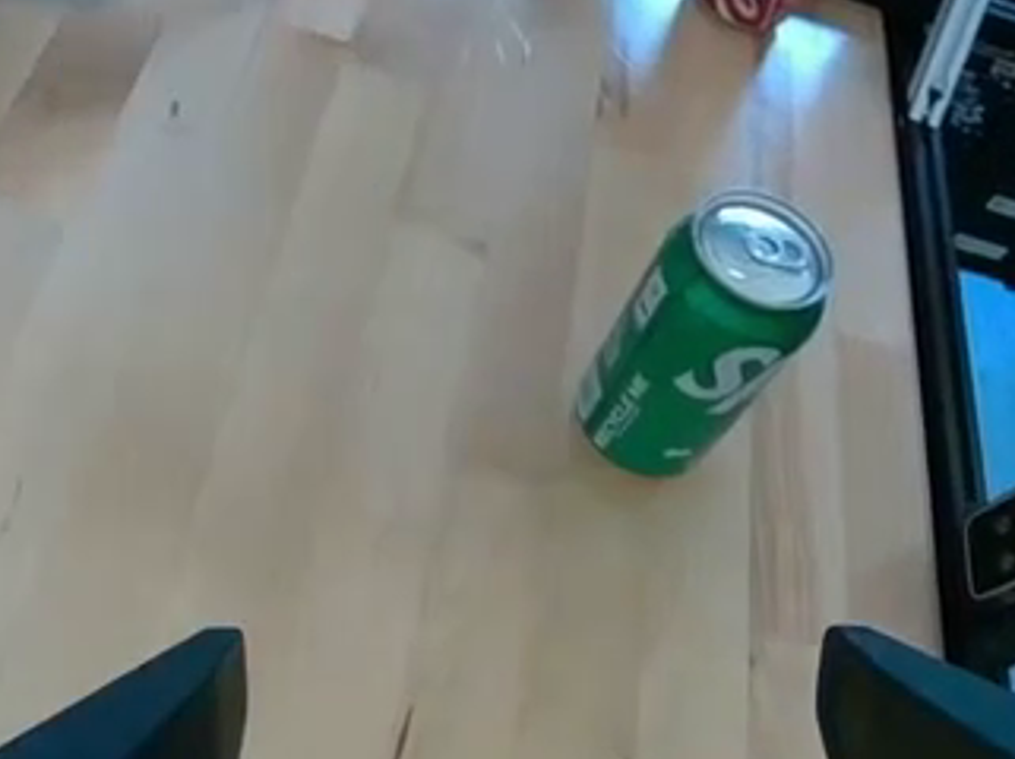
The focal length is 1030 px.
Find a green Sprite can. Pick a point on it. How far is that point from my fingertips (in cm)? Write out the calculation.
Where the fingertips would meet: pixel (521, 670), depth ~ 11.0 cm
Green Sprite can: pixel (703, 381), depth ~ 38.7 cm
Ahead = object depth - fingertip depth = 38.7 - 11.0 = 27.7 cm
Right of the fingertips ~ 9.4 cm
Down from the fingertips ~ -6.1 cm
Total distance = sqrt(ahead**2 + right**2 + down**2) = sqrt(27.7**2 + 9.4**2 + (-6.1)**2) = 29.9 cm
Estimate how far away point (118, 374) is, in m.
0.43
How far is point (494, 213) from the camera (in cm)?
51.7
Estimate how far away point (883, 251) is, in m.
0.57
